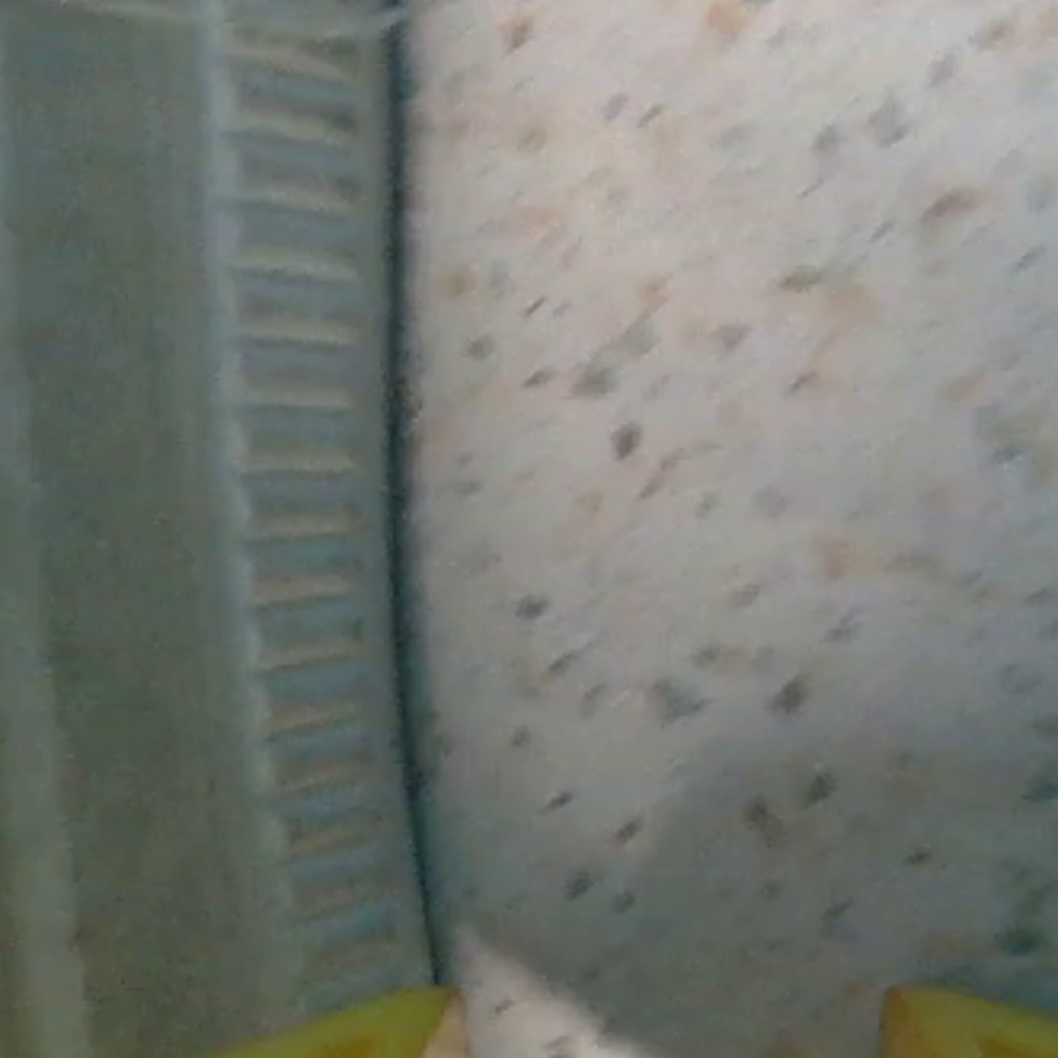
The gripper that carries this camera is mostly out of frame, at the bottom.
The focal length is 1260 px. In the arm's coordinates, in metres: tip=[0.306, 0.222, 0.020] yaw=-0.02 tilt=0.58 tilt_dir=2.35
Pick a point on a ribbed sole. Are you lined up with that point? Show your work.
Ribbed sole: at (282, 449)
Going straight down, the gripper lands at: (723, 1004)
Error right in the picture ≈ -0.034 m
Error up in the picture ≈ 0.046 m
Picture right, in the arm's axes = (cos(yaw), sin(yaw)) = (cos(-0.02), sin(-0.02)) = (1.000, -0.020)
Picture up, in the arm's axes = (-sin(yaw), cos(yaw)) = (0.020, 1.000)
Move = error right * picture right + error up * picture up = -0.034 * (1.000, -0.020) + 0.046 * (0.020, 1.000) = (-0.033, 0.047) m
Goal = tip + move = (0.306, 0.222) + (-0.033, 0.047) = (0.273, 0.269) m
Length of the move = sqrt((-0.033)^2 + 0.047^2) = 0.057 m
Lined up (within 0.02 m)? 0.057 >= 0.02, so no
